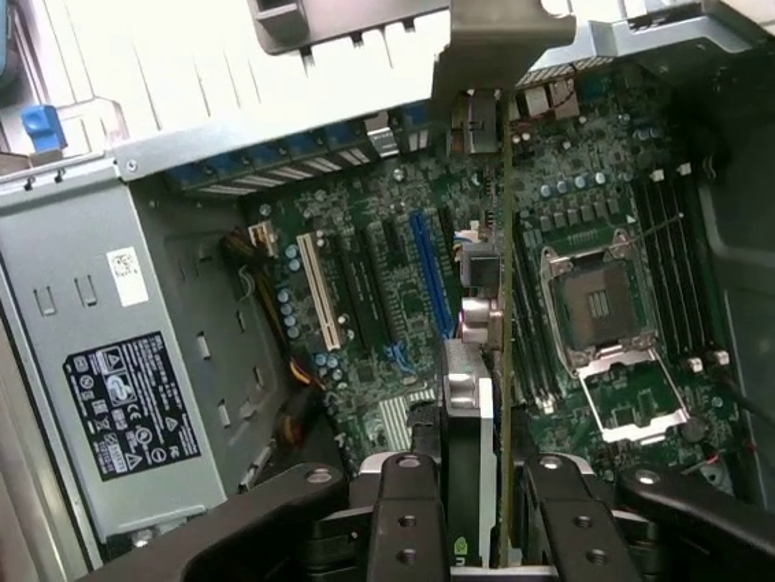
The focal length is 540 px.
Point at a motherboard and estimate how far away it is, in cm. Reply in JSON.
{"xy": [366, 240], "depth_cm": 39.2}
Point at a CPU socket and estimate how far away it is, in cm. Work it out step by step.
Pixel: (600, 332)
Edge pixels: (581, 251), (640, 441)
Span in the image = √((640 − 581)² + (441 − 251)²) = 199 px
Real span ≈ 13.7 cm
Distance = focal length × real span / span in the image = 540 × 13.7 / 199 = 37.2 cm
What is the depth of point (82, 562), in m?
0.26
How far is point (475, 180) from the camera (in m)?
0.40
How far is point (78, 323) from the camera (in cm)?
25.2
